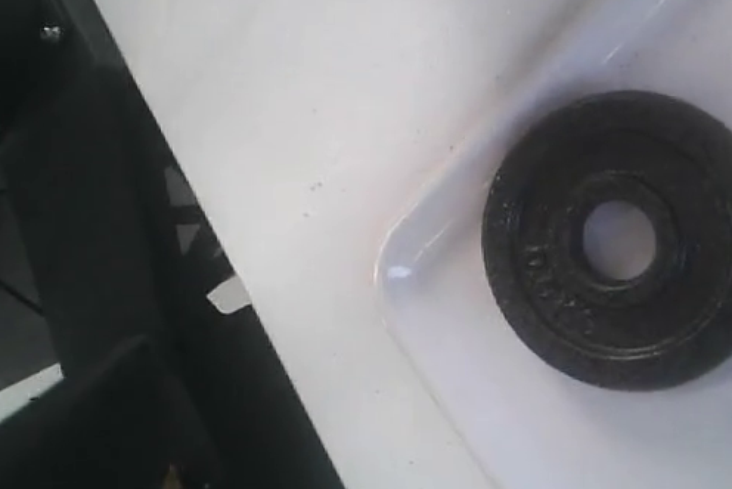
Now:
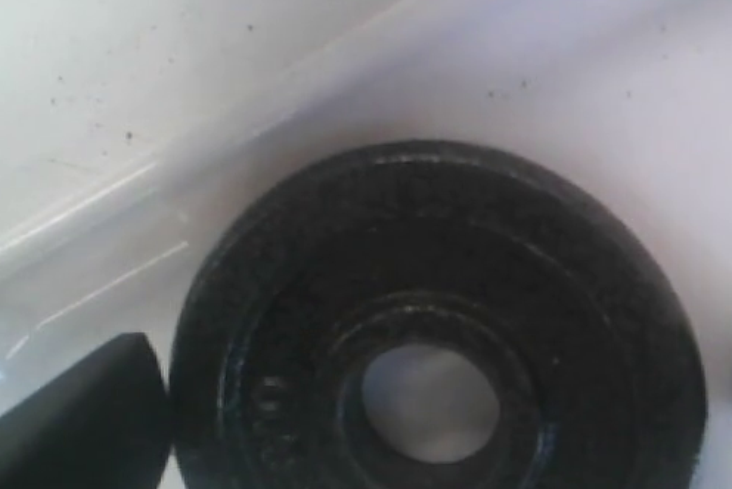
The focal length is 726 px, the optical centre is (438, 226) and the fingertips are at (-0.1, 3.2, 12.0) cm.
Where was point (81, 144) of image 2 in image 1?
[430, 158]
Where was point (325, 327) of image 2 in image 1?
[555, 206]
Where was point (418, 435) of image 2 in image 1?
[617, 267]
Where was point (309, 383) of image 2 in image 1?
[550, 240]
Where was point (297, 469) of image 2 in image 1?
[556, 292]
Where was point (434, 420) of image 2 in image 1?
[624, 257]
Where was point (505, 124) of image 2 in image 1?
[634, 77]
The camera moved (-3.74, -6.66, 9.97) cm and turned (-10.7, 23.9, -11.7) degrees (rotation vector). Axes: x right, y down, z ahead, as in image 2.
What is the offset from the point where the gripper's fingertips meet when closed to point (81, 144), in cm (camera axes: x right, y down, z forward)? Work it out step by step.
Same point in image 1: (430, 158)
Lens distortion: small
With the camera's turn undone = (430, 158) rotated by (10.7, -23.9, 11.7) degrees = (133, -32)
Shift in y = -32 - 144 = -176 px
Pixels from centre = -32 - 226 = -258 px
Depth = (focal length × move down - pixels from centre × move ahead) / shift = (726 × (-6.66) - (-258) × 9.97) / (-176) = (-4835.16 - (-2572.26)) / (-176) = -2262.9 / (-176) = 12.9 cm
Right of the camera = (x - centre x) × depth / focal length = (81 - 438) × 12.9 / 726 = -6.3 cm
Down from the camera = (y - centre y) × depth / focal length = (144 - 226) × 12.9 / 726 = -1.5 cm
From the fingertips = (right, down, depth) - fingertips = (-6.3, -1.5, 12.9) - (-0.1, 3.2, 12.0) = (-6.2, -4.7, 0.9) cm
Is that point where the fingertips would close? no
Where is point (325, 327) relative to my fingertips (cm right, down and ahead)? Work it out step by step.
Same point in image 1: (555, 206)
Lens distortion: small
With the camera's turn undone = (555, 206) rotated by (10.7, -23.9, 11.7) degrees = (264, 58)
Shift in y = 58 - 327 = -269 px
Pixels from centre = 58 - 226 = -168 px
Depth = (focal length × move down - pixels from centre × move ahead) / shift = (726 × (-6.66) - (-168) × 9.97) / (-269) = (-4835.16 - (-1674.96)) / (-269) = -3160.2 / (-269) = 11.7 cm
Right of the camera = (x - centre x) × depth / focal length = (325 - 438) × 11.7 / 726 = -1.8 cm
Down from the camera = (y - centre y) × depth / focal length = (327 - 226) × 11.7 / 726 = 1.6 cm
From the fingertips = (right, down, depth) - fingertips = (-1.8, 1.6, 11.7) - (-0.1, 3.2, 12.0) = (-1.7, -1.6, -0.3) cm
Is that point where the fingertips would close? maybe
